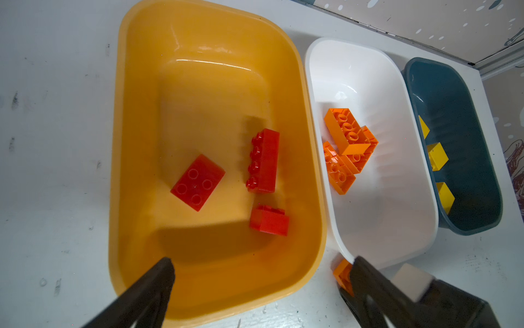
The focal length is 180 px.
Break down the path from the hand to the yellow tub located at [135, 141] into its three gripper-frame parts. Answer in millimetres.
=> left 100 millimetres; up 33 millimetres; forward 79 millimetres
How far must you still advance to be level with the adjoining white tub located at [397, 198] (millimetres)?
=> around 147 millimetres
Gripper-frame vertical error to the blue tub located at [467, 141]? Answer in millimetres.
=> down 27 millimetres
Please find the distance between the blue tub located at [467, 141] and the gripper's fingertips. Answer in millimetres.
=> around 424 millimetres
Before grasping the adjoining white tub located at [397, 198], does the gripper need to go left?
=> no
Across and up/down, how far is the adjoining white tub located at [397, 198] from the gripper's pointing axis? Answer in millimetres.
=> right 196 millimetres; down 75 millimetres
